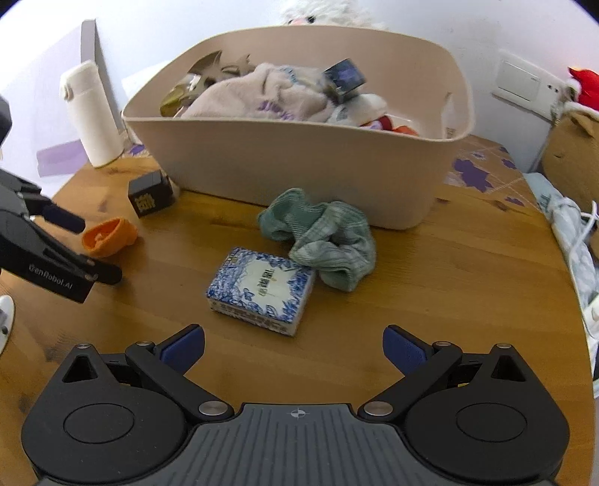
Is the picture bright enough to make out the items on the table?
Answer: Yes, the table is well lit and its items are easy to make out.
What's the depth of the spot at (456, 205) in this frame?
Answer: about 25.2 cm
Along the viewing direction, how far away is the point at (109, 237)?
Answer: about 20.9 cm
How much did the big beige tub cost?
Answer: The photo can't tell us that.
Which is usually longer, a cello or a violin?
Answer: A cello.
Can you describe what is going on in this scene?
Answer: A black gripper with two fingers is over a wooden table that holds a large beige tub filled with mixed items. In front of the tub are a patterned box, a crumpled green cloth item, a small dark box and an orange object. Another robot gripper reaches in from the left.
